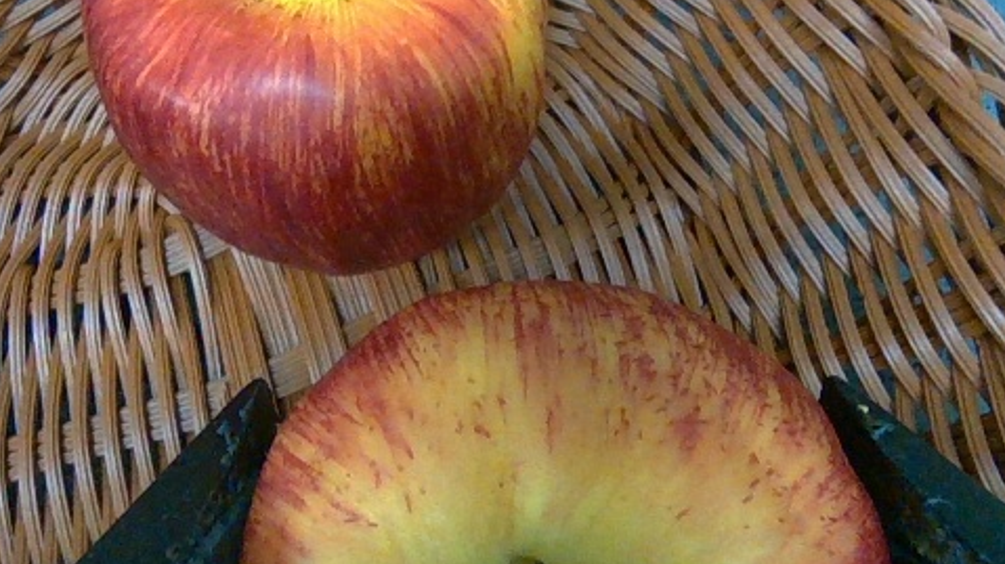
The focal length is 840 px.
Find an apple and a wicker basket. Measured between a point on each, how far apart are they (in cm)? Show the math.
Apple: at (550, 493), depth ≈ 7.0 cm
Wicker basket: at (802, 141), depth ≈ 15.4 cm
Difference across the image ≈ 6.7 cm
Depth difference = 15.4 - 7.0 = 8.4 cm
Total distance = sqrt(difference across the image^2 + depth difference^2) = sqrt(6.7^2 + 8.4^2) = 10.7 cm
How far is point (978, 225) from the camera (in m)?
0.132
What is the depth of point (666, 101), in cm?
17.6
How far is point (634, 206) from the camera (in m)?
0.177
